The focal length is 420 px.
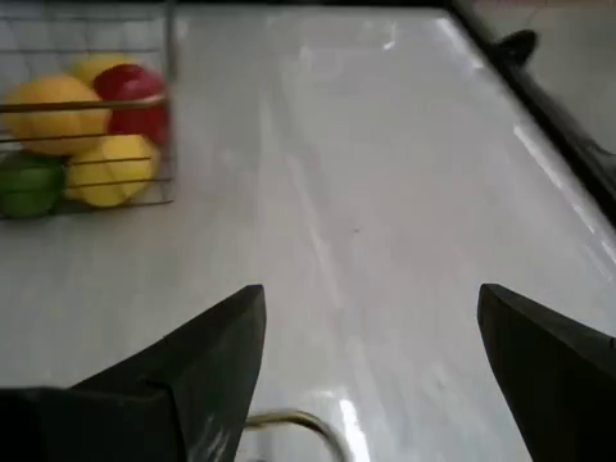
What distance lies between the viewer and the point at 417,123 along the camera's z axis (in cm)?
47.1

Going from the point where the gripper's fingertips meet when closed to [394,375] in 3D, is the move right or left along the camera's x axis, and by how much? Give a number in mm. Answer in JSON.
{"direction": "right", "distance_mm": 45}

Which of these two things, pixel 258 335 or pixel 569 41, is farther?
pixel 569 41

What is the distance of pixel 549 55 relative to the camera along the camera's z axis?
2.597 metres

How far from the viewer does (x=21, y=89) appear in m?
0.328

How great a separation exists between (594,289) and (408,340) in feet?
0.611

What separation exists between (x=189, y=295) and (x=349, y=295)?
0.123 metres

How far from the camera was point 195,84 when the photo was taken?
478mm

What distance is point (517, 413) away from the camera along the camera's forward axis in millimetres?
84

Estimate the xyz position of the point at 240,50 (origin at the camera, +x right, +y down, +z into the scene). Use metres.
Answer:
(-0.085, -0.228, 0.531)

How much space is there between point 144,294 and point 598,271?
39.1 cm

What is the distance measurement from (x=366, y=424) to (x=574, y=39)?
11.270 feet

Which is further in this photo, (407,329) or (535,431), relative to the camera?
(407,329)

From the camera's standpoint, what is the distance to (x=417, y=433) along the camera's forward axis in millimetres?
270

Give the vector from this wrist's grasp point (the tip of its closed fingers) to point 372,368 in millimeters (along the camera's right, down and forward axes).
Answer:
(29, 80, 186)

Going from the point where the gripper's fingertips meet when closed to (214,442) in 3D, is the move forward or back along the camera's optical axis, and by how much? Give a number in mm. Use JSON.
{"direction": "back", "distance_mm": 34}

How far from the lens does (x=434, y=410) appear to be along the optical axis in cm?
28.0

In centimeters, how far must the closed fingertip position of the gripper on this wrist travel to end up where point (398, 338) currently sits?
21.7

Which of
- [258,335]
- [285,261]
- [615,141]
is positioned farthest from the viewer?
[615,141]

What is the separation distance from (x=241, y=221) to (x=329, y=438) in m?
0.186

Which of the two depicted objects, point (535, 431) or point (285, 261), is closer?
point (535, 431)

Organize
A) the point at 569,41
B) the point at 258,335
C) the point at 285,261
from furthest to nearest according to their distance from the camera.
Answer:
the point at 569,41, the point at 285,261, the point at 258,335

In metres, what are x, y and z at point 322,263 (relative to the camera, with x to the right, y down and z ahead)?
(0.013, 0.027, 0.344)

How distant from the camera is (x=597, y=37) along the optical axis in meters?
2.827

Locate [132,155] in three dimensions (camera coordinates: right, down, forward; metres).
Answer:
(-0.139, -0.060, 0.338)

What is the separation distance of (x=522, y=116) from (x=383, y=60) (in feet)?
0.636

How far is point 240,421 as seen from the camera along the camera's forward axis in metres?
0.088
